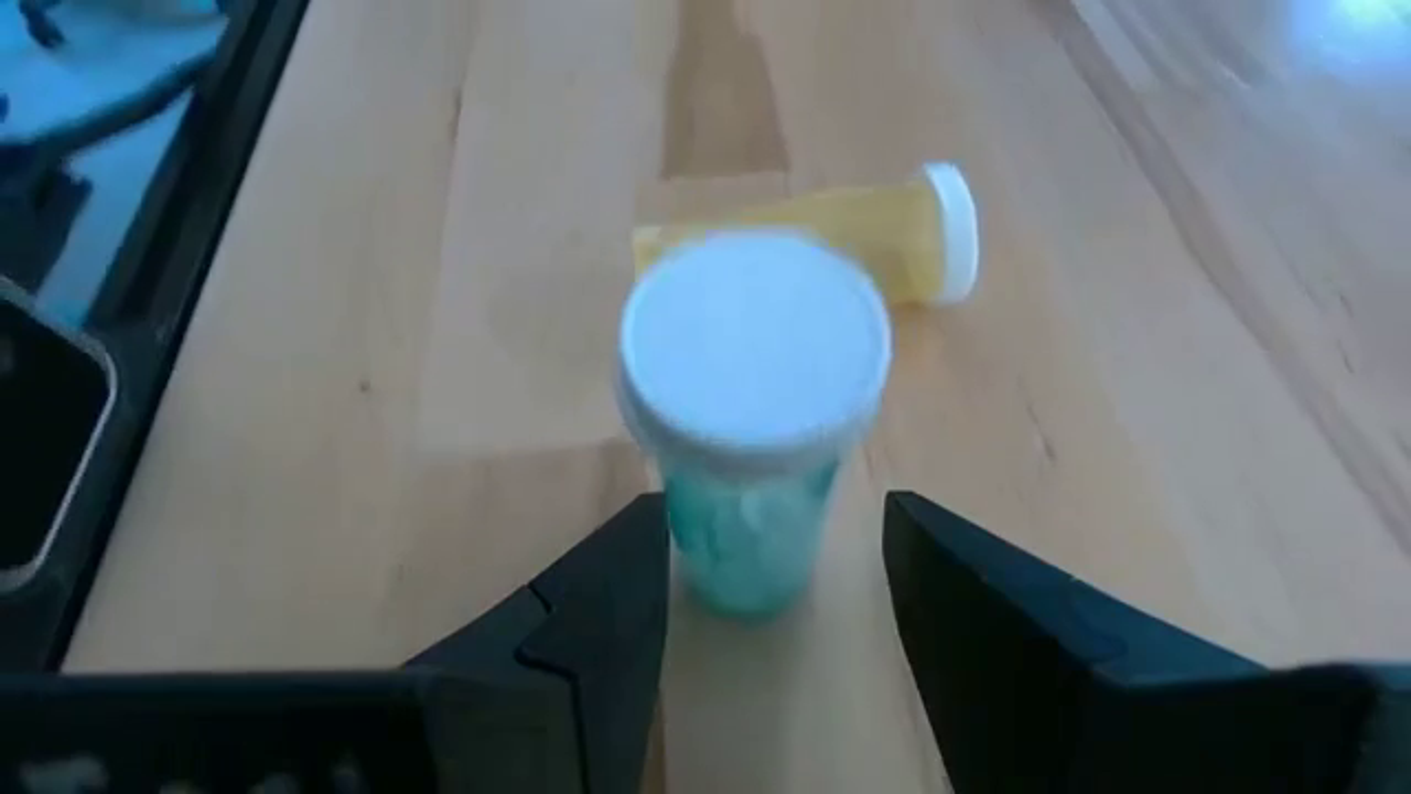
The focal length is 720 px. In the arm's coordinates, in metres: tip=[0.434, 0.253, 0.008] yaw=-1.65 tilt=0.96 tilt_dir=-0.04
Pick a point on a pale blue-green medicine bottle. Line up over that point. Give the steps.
Pale blue-green medicine bottle: at (757, 327)
Where the gripper would land: (788, 518)
Gap right in the picture ≈ -0.004 m
Gap up in the picture ≈ -0.003 m
Picture right, in the arm's axes = (cos(yaw), sin(yaw)) = (cos(-1.65), sin(-1.65)) = (-0.079, -0.997)
Picture up, in the arm's axes = (-sin(yaw), cos(yaw)) = (0.997, -0.079)
Move = gap right * picture right + gap up * picture up = -0.004 * (-0.079, -0.997) + (-0.003) * (0.997, -0.079) = (-0.003, 0.004) m
Target = tip + move = (0.434, 0.253) + (-0.003, 0.004) = (0.431, 0.257) m
Length of the move = sqrt((-0.003)^2 + 0.004^2) = 0.005 m
Lined up to begin with (within 0.02 m)? 0.005 < 0.02, so yes
